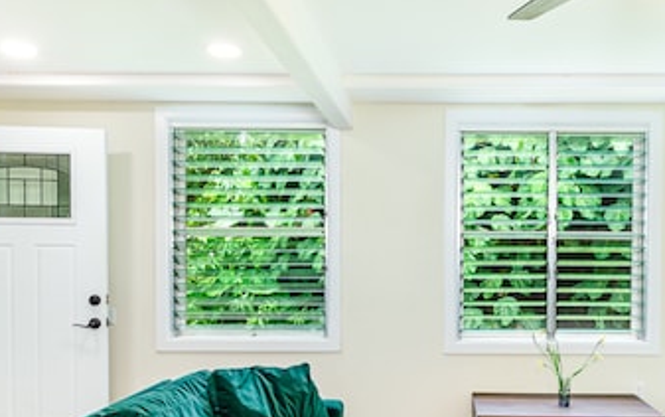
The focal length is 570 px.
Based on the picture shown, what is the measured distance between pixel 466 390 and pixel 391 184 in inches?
58.3

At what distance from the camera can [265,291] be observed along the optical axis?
3.99 m

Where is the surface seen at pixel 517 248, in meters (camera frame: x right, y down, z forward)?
(1.28, 0.27, 3.76)

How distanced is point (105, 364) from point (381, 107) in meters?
2.43

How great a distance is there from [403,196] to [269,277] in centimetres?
108

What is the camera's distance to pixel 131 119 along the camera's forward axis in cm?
416

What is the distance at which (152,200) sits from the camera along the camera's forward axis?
4.08 metres

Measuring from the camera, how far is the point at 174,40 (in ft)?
10.4

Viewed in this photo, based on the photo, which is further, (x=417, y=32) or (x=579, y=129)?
(x=579, y=129)

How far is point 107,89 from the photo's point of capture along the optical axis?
152 inches

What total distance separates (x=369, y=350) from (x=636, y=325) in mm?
1838

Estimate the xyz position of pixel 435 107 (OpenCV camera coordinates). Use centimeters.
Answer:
(70, -66, 386)

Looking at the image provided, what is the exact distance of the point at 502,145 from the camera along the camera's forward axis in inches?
151

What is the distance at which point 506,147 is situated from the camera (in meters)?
3.84

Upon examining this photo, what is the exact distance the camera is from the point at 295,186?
13.2 feet

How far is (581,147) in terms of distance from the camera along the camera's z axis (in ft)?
12.3

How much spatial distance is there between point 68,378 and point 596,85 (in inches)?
147

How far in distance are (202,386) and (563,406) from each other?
6.82 feet

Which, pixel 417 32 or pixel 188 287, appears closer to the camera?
pixel 417 32

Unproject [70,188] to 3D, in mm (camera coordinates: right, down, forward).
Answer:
(-1585, -95, 3849)
